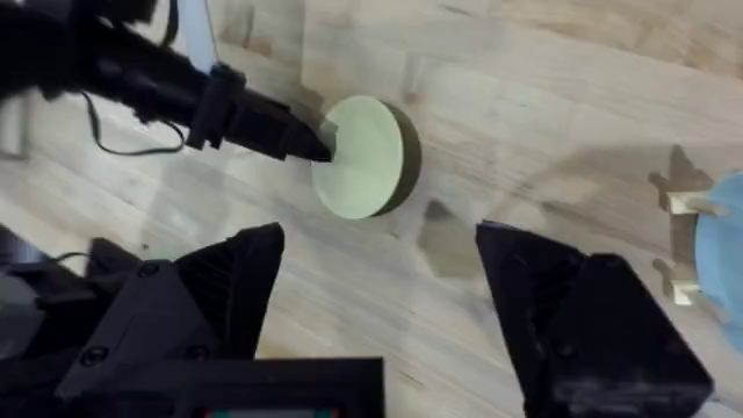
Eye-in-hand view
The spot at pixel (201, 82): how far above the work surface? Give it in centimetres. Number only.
12.2
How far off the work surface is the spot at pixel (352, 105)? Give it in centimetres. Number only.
1.7
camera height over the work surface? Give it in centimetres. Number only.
38.4
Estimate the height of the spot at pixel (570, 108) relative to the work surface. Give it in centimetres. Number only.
0.0
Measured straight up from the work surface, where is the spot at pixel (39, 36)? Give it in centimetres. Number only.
20.9
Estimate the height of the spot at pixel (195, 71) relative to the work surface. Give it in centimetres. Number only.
12.1
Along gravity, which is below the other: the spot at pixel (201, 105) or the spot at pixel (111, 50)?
spot at pixel (201, 105)
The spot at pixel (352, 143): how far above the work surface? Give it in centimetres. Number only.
1.9
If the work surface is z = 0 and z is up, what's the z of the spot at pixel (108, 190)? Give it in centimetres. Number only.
0.0
